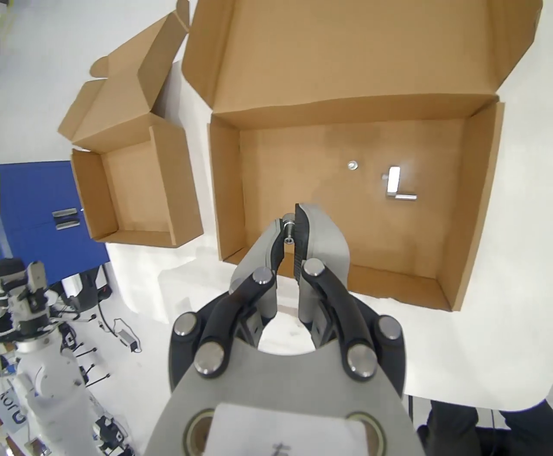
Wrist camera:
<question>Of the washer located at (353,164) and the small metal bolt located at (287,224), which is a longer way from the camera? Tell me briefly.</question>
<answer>The washer.</answer>
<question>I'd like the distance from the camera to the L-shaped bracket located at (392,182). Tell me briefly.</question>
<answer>Its depth is about 246 mm.</answer>
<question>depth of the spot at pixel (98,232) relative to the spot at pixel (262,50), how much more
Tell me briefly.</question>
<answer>Approximately 248 mm.</answer>
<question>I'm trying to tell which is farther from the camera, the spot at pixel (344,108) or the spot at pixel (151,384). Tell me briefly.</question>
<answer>The spot at pixel (151,384) is further.</answer>
